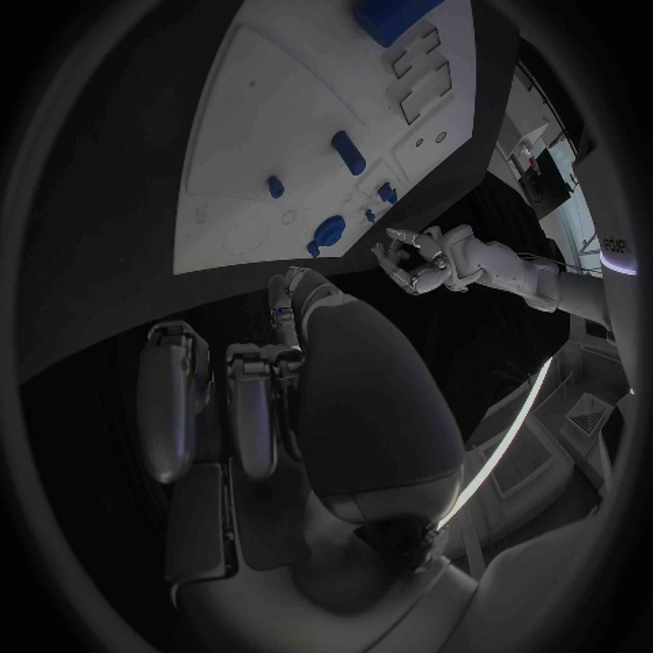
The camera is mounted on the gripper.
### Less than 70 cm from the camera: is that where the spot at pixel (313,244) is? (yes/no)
Yes.

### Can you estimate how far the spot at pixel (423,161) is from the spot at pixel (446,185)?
About 23.6 cm.

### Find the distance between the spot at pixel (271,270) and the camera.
About 33.2 cm.

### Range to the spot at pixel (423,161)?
About 23.7 cm.

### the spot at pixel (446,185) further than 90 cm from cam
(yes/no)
No.

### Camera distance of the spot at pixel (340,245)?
About 40.5 cm.

